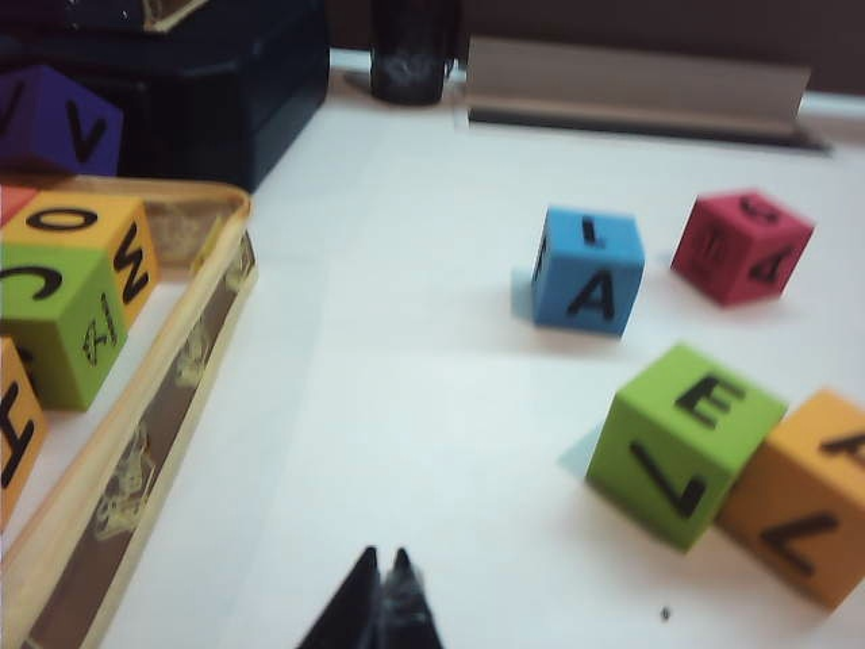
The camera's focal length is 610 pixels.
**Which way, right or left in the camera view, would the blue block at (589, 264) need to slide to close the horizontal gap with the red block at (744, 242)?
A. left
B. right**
B

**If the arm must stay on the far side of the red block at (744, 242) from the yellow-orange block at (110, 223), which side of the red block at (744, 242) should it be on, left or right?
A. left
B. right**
B

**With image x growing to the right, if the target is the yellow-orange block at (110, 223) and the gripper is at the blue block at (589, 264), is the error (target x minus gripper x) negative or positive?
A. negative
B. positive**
A

